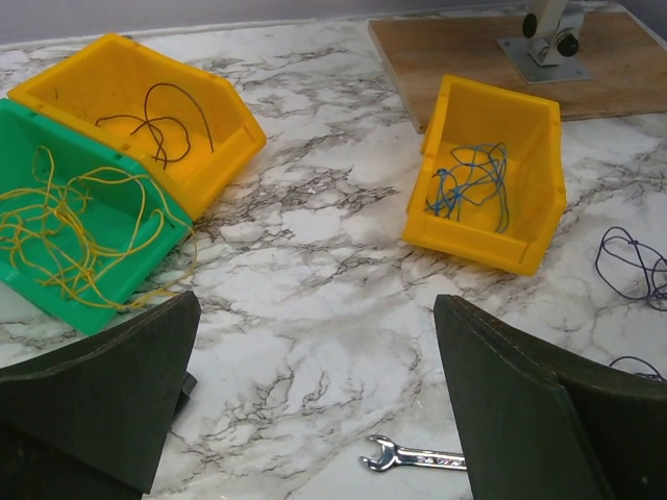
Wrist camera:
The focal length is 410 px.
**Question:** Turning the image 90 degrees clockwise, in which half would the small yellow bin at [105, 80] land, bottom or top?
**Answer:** top

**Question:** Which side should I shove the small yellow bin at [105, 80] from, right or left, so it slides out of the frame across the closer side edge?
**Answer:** right

